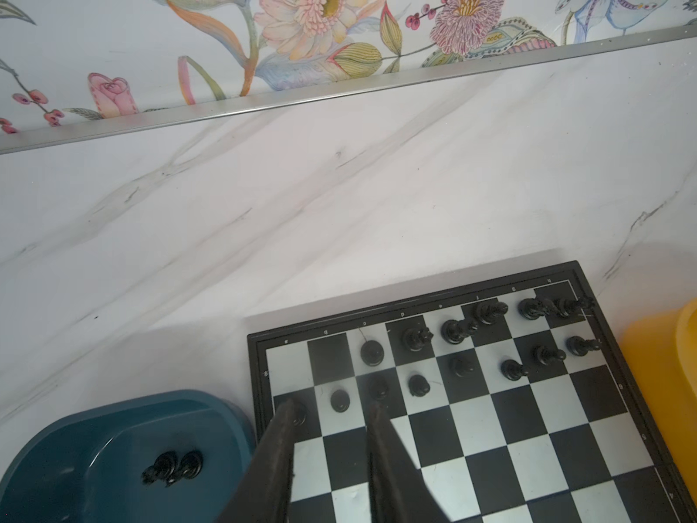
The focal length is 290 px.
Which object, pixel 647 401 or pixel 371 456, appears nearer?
pixel 371 456

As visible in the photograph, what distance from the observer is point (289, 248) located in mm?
304

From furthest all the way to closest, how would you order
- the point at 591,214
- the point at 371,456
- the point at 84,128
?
the point at 84,128, the point at 591,214, the point at 371,456

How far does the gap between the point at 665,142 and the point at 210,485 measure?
1.928ft

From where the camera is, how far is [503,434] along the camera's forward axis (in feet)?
0.81

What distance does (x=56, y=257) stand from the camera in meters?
0.29

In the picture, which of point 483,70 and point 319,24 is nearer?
point 319,24

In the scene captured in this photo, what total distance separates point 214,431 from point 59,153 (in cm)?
35.2

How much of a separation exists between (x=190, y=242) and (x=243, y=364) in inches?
5.22

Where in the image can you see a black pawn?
[299,414]

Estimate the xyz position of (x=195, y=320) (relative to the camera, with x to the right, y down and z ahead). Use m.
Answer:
(-0.149, 0.053, 0.277)

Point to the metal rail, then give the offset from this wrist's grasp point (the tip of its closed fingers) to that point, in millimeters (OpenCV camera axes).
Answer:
(324, 92), offset (-26, -256, 284)

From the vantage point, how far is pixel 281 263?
0.30 metres

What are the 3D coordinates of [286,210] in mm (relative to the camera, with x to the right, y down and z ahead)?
(-69, -53, 317)

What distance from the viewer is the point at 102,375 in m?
0.26

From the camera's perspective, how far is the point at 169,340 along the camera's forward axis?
0.888 feet

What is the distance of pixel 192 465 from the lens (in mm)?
232

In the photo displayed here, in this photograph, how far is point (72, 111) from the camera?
346 millimetres

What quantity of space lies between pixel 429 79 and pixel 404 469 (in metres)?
0.44
